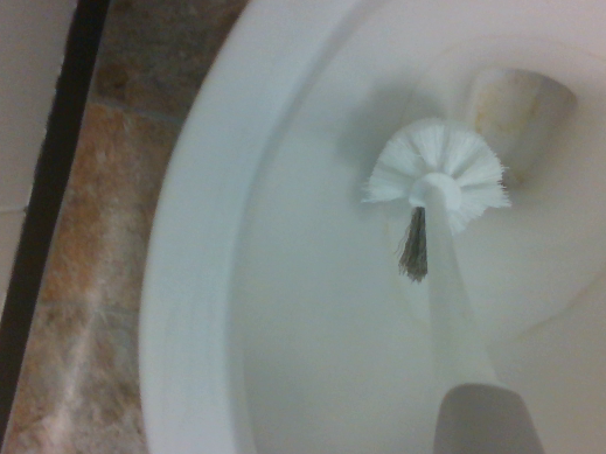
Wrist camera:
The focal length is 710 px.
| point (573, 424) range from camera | 43.6 centimeters |
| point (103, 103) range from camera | 75.2 centimeters |
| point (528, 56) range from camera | 47.8 centimeters |
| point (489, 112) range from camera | 55.4 centimeters |
